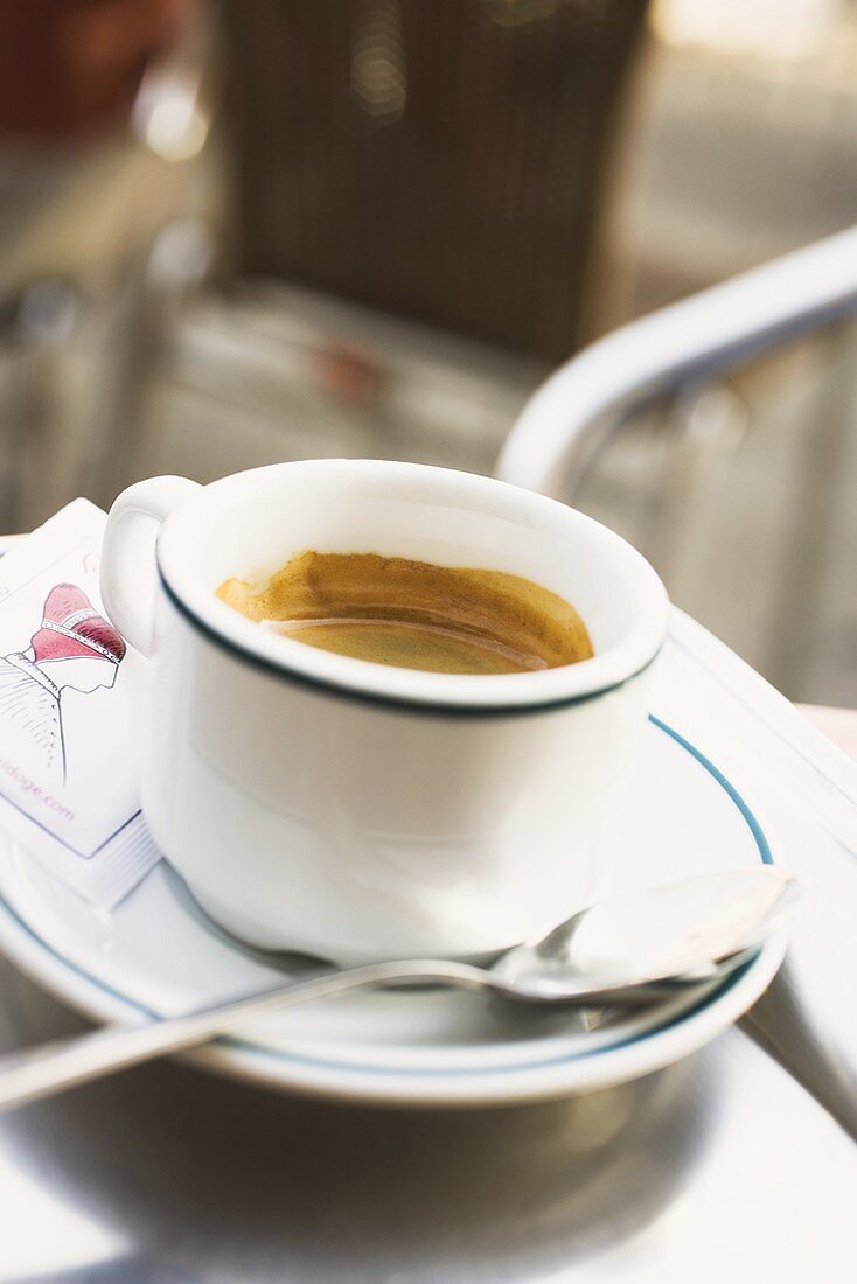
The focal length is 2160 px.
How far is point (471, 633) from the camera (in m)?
0.311
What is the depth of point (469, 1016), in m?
0.254
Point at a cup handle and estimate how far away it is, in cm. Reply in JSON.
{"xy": [138, 553], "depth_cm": 28.5}
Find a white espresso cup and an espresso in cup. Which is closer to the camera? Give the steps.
White espresso cup: pixel (363, 737), depth ≈ 24.3 cm
Espresso in cup: pixel (415, 614), depth ≈ 31.6 cm
Comparison: 24.3 < 31.6
Closer to the camera: white espresso cup
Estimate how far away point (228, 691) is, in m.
0.248
